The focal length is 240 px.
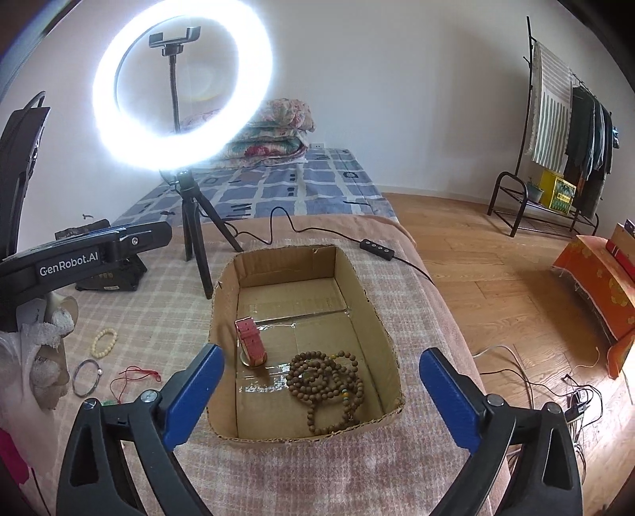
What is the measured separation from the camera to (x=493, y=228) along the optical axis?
1318 mm

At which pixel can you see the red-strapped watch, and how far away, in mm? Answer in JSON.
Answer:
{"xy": [251, 344], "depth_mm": 238}

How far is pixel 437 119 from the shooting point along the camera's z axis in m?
1.283

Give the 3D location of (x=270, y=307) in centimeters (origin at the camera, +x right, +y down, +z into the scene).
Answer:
(-7.0, 4.5, 34.1)

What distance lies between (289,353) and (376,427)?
5.54 inches

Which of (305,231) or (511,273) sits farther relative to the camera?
(511,273)

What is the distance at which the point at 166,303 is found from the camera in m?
0.350

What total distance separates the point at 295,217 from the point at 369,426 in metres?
0.493

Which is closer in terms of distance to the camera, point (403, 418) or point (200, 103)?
point (403, 418)

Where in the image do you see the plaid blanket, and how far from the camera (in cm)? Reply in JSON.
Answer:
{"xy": [151, 317], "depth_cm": 32.4}

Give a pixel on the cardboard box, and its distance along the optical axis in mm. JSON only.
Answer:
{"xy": [373, 317], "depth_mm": 262}

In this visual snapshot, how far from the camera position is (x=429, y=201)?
5.186 ft

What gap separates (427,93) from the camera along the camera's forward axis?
1.168 m

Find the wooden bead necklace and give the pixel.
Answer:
(326,385)

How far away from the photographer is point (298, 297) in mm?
360

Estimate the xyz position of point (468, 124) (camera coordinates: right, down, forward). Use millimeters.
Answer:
(1078, -1091, 1271)

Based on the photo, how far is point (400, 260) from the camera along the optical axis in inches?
17.32

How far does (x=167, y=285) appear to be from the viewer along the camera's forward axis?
1.261ft

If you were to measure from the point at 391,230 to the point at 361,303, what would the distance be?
0.308 meters

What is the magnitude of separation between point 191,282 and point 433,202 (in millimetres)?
1662

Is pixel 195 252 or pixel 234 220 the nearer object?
pixel 195 252
